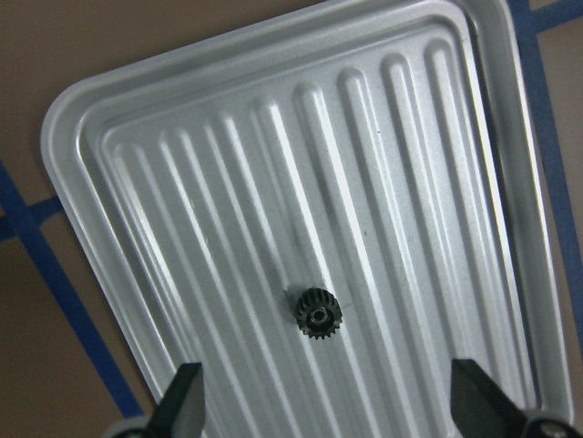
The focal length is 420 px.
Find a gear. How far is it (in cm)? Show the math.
Pixel: (319, 314)
Endpoints: (309, 288), (325, 336)
Apparent span = sqrt((325 - 309)^2 + (336 - 288)^2) = 51 px
Physical span ≈ 2.3 cm
Distance from the camera = focal length * physical span / apparent span = 420 * 2.3 / 51 = 18.9 cm
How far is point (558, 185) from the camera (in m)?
0.21
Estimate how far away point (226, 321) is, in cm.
20.4
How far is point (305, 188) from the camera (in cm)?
19.3
